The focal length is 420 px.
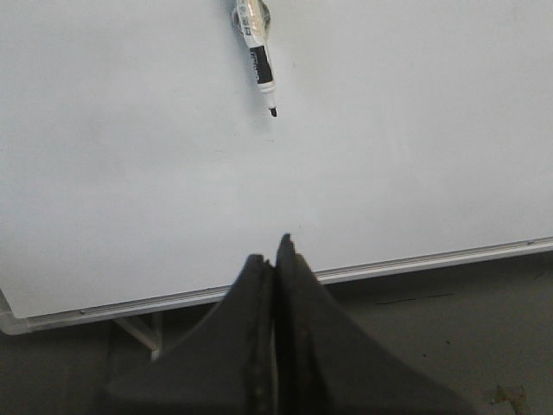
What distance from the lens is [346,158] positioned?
0.405 meters

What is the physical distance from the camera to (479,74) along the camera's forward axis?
381 millimetres

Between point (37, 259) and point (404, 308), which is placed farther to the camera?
point (404, 308)

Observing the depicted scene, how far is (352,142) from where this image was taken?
399 mm

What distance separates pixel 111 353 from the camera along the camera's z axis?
101.1 centimetres

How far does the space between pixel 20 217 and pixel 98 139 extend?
0.112m

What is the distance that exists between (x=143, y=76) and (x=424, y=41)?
24.1cm

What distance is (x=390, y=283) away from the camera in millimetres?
1173

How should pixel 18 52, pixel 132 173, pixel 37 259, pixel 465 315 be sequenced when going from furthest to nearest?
1. pixel 465 315
2. pixel 37 259
3. pixel 132 173
4. pixel 18 52

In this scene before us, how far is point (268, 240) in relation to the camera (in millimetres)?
436

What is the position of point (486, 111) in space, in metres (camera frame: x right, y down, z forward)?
(0.194, -0.071, 0.396)

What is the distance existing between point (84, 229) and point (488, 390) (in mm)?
996

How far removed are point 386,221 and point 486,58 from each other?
177 millimetres

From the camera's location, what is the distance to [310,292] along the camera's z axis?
0.095 meters

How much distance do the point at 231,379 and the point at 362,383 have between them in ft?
0.063

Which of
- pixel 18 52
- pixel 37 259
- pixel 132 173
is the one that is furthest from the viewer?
pixel 37 259

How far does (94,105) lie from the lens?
1.193 ft

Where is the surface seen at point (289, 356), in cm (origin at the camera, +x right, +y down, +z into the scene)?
(0.3, 3.4, 8.6)

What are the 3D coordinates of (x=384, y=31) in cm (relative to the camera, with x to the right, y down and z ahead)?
(9.0, -13.2, 35.8)

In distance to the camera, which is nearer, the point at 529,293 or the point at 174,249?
the point at 174,249

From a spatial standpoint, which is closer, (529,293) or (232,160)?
(232,160)

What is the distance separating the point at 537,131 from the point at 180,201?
349 mm

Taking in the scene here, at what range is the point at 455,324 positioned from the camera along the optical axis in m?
1.093
